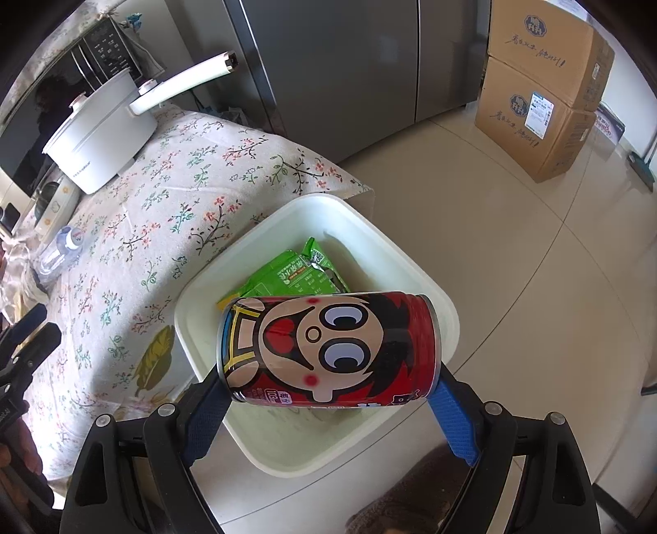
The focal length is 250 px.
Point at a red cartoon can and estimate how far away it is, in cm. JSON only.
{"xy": [357, 349], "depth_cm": 8.7}
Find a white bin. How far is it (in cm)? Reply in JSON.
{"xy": [286, 442], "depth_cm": 21.4}
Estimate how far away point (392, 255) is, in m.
0.229
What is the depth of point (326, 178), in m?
0.259
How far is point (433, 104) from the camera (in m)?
0.585
